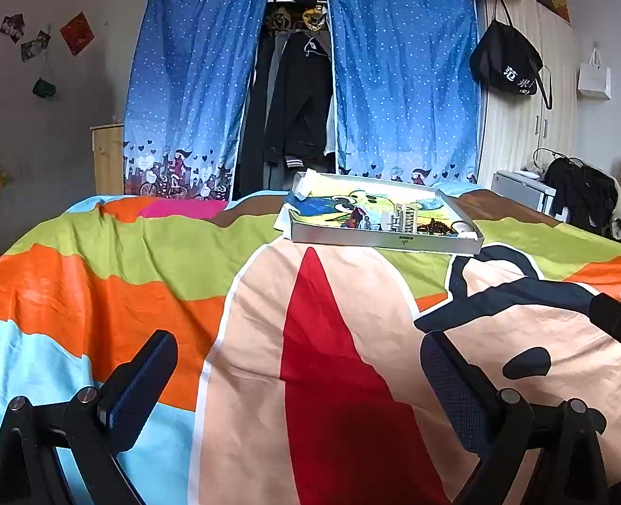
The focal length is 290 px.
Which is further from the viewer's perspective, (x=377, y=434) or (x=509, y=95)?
(x=509, y=95)

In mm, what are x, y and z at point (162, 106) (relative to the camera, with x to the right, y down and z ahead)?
(-661, -660, 1064)

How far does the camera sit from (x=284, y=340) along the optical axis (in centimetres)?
34.1

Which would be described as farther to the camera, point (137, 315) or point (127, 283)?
point (127, 283)

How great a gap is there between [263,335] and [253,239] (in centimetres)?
17.6

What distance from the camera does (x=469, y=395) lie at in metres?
0.07

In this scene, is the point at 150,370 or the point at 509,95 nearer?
the point at 150,370

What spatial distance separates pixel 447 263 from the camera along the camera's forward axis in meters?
0.44

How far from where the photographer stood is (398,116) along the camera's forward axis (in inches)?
42.22

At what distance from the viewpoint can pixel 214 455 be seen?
180mm

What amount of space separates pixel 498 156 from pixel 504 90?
1.090 ft

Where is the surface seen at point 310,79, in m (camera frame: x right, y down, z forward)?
(0.010, -0.720, 1.055)

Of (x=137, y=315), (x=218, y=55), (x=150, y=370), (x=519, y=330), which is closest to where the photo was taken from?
(x=150, y=370)

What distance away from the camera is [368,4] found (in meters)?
0.86

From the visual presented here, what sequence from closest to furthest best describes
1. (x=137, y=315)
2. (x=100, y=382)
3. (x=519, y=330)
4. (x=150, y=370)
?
(x=150, y=370) < (x=100, y=382) < (x=137, y=315) < (x=519, y=330)

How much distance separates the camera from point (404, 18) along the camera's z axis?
2.909 ft

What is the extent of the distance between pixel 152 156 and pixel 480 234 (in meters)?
1.31

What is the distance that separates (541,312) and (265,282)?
1.481 ft

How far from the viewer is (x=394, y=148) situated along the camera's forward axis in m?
1.13

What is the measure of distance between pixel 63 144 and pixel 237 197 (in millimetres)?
1679

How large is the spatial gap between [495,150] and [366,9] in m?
0.86

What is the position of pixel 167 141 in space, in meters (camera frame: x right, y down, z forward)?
(-0.637, -0.499, 1.122)

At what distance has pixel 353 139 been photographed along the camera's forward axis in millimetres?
1096
